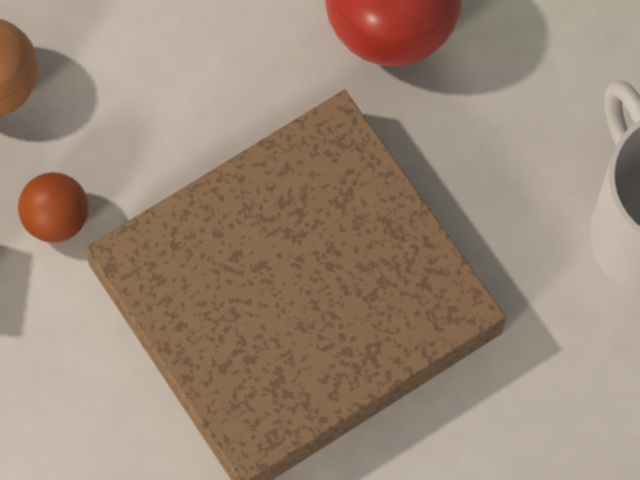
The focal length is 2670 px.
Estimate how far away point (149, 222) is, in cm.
148.5
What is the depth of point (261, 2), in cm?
156.4
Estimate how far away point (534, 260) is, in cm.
151.5
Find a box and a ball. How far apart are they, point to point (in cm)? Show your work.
Box: at (295, 291), depth: about 147.3 cm
Ball: at (53, 207), depth: about 148.2 cm
Difference across the image: about 14.2 cm
Depth difference = 148.2 - 147.3 = 0.9 cm
Total distance = sqrt(difference across the image^2 + depth difference^2) = sqrt(14.2^2 + 0.9^2) = 14.2 cm
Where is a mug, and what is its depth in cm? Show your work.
Location: (608, 212)
Edges: (615, 81), (615, 281)
Apparent span = 281 - 81 = 200 px
Real span: about 11.5 cm
Distance = focal length * real span / apparent span = 2670 * 11.5 / 200 = 153.5 cm
